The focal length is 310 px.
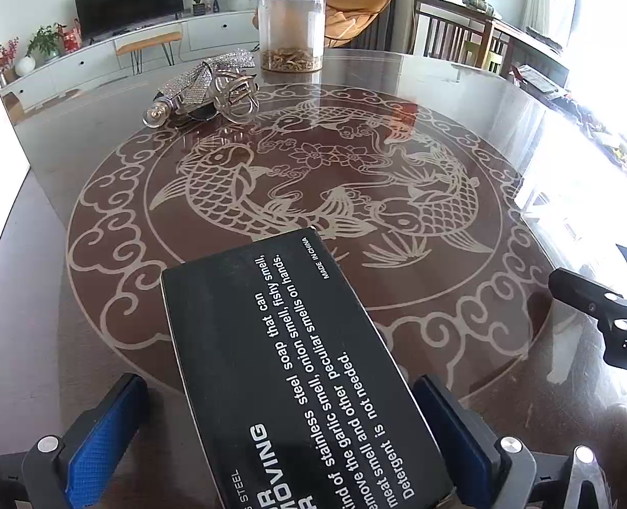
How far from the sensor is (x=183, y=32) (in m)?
1.98

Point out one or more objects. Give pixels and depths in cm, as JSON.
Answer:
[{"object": "black box", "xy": [291, 403], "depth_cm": 8.3}]

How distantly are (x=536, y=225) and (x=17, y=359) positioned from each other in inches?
13.79

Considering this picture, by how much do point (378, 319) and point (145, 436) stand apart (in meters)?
0.11

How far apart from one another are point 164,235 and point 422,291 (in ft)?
0.46

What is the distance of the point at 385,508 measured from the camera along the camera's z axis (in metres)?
0.06

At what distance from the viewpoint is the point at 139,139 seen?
236mm

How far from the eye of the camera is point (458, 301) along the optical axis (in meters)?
0.15

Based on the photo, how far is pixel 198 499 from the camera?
0.270 ft

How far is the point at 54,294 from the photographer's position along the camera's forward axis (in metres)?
0.13

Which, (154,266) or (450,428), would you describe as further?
(154,266)

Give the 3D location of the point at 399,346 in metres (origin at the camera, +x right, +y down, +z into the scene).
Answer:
(0.038, 0.039, 0.129)

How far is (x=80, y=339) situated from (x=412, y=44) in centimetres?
273.6

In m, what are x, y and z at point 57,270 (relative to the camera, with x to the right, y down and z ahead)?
(-0.150, 0.005, 0.140)

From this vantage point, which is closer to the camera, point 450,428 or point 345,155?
point 450,428

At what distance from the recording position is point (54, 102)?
168.9 centimetres

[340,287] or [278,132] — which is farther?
[278,132]

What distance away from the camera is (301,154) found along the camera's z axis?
0.22 m
